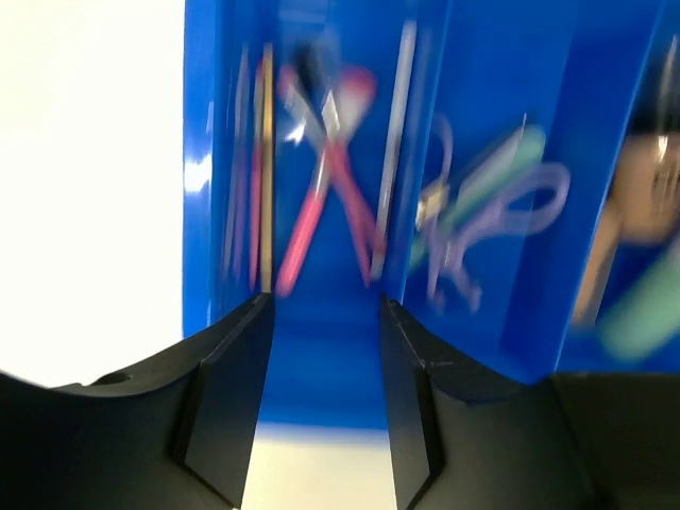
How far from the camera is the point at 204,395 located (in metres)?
0.078

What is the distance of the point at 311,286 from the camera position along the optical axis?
0.827ft

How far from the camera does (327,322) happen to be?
25.8cm

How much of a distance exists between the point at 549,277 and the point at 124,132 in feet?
0.788

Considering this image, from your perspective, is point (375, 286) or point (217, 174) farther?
point (375, 286)

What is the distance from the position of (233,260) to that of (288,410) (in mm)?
73

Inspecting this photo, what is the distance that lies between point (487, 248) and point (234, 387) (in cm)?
18.8

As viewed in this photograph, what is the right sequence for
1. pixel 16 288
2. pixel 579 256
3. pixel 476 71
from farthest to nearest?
pixel 16 288 → pixel 476 71 → pixel 579 256

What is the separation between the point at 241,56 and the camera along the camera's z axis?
17.3 centimetres

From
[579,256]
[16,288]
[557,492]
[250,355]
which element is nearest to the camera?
[557,492]

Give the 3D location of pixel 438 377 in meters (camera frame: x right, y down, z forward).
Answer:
(0.018, 0.022, 0.076)

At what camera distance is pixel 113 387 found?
0.067 m

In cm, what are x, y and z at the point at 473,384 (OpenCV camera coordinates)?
(2.3, 2.2, 7.3)

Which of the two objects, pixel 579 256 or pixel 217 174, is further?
pixel 579 256

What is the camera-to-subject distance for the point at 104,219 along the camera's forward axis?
237mm

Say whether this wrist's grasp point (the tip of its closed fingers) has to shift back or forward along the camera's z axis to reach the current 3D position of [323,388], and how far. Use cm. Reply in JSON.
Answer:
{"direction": "forward", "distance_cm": 5.9}

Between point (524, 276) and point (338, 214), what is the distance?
11.5 centimetres

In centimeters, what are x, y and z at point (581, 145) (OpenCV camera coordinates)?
(11.8, -5.5, 20.1)

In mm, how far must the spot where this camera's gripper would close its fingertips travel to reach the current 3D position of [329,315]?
109

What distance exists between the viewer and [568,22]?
210 millimetres

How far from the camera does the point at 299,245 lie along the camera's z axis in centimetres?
23.9

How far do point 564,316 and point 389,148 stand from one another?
0.123m

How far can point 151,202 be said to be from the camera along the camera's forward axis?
235 millimetres

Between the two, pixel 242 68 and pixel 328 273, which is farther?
pixel 328 273

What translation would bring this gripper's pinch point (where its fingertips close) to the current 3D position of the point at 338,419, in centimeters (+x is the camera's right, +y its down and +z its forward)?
(0.5, 5.6, 4.0)

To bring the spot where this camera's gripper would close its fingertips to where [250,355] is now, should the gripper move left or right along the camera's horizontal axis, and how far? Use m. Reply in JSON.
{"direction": "left", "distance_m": 0.019}

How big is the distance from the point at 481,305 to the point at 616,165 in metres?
0.104
